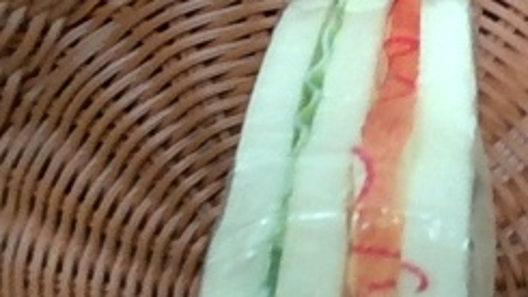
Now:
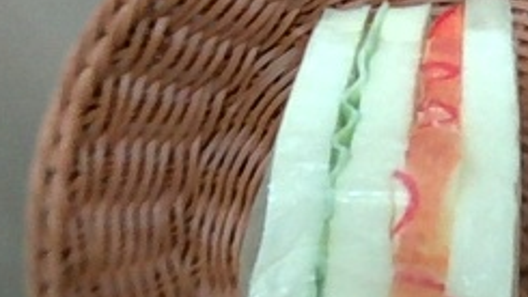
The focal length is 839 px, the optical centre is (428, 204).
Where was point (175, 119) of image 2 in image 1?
out of view
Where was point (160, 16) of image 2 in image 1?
out of view
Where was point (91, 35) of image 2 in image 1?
out of view
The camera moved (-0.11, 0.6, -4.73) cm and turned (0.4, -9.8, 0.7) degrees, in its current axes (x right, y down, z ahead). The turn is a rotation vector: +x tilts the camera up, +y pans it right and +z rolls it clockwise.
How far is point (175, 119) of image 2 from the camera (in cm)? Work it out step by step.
Match in image 1: out of view, so can't triangulate
Depth ≈ 29.2 cm
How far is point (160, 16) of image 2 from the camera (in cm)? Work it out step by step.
Match in image 1: out of view, so can't triangulate
Depth ≈ 26.4 cm
